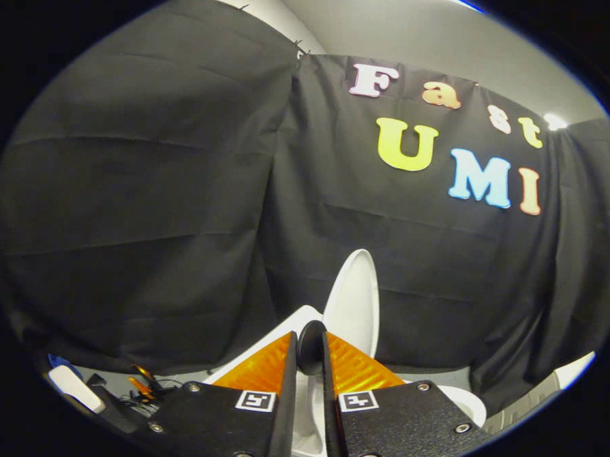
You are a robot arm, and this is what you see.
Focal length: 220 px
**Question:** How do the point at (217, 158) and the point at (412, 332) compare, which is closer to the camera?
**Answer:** the point at (217, 158)

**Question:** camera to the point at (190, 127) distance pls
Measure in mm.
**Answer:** 697 millimeters

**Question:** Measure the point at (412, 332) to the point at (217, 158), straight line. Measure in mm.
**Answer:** 1320 millimeters

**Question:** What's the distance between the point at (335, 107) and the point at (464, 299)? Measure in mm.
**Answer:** 1371 millimeters

